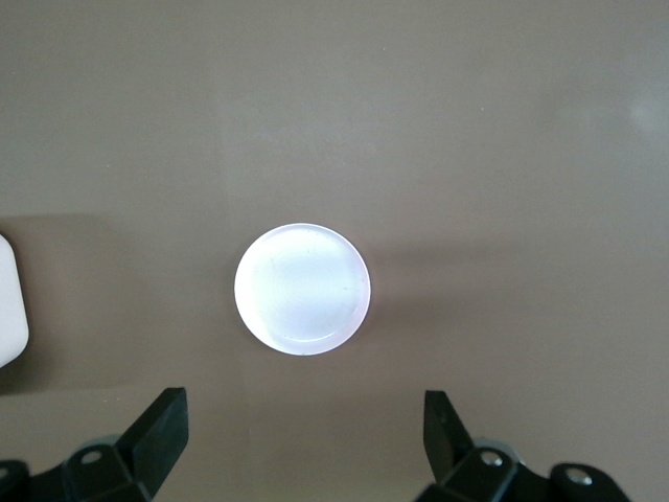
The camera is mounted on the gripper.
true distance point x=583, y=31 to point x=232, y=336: 62.3 centimetres
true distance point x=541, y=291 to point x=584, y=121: 23.5 centimetres
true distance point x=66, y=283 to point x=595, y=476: 65.5 centimetres
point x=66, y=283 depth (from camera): 57.3 centimetres
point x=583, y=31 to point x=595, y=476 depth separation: 42.2 centimetres
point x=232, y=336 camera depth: 58.3 centimetres
